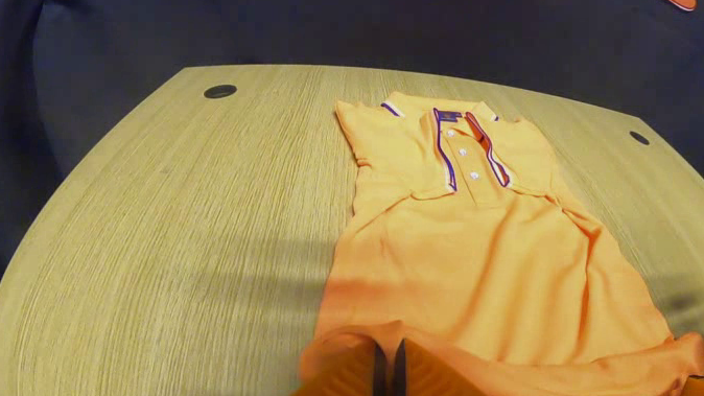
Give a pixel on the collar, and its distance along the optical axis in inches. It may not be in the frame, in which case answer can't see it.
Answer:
(452, 123), 17.2 in
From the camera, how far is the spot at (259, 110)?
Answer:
18.4 in
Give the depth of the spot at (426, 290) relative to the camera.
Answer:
9.6 in
